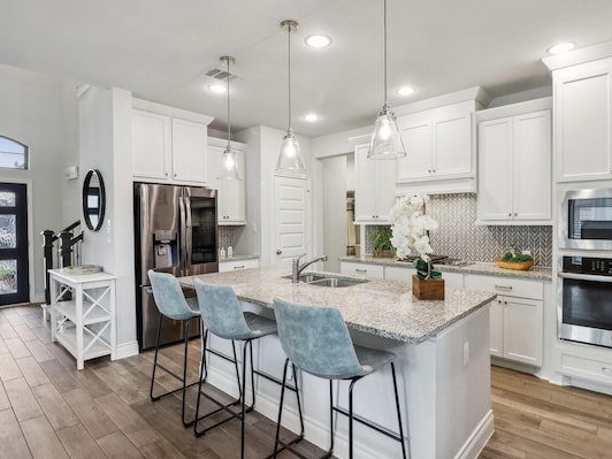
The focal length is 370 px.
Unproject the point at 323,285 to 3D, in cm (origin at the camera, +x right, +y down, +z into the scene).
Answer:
(14, 44, 285)

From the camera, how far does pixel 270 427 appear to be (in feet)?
8.16

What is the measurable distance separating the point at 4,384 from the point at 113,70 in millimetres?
2823

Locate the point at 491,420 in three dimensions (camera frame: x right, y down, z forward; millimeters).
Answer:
(1176, 1205, 2269)

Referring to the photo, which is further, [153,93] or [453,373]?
[153,93]

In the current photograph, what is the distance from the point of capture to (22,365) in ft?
12.2

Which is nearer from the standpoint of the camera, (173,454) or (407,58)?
(173,454)

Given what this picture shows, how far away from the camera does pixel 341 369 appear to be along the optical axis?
159 cm

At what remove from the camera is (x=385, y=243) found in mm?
4553

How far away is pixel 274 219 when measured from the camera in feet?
17.2

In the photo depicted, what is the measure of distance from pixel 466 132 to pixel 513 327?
1.91 metres

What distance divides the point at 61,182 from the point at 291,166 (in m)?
5.89

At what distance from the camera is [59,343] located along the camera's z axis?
4.30 m

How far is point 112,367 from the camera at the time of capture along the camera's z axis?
141 inches

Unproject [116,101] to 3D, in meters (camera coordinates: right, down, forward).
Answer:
(-1.86, -1.26, 3.74)

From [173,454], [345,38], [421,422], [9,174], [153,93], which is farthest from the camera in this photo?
[9,174]

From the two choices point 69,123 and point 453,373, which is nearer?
point 453,373

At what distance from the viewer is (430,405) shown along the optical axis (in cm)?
171

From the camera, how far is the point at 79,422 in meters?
2.63

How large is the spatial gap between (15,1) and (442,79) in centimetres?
319

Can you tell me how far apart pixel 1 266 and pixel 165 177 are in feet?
13.7

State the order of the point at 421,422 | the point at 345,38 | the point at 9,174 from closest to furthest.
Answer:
the point at 421,422
the point at 345,38
the point at 9,174

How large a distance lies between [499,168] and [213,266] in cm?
331
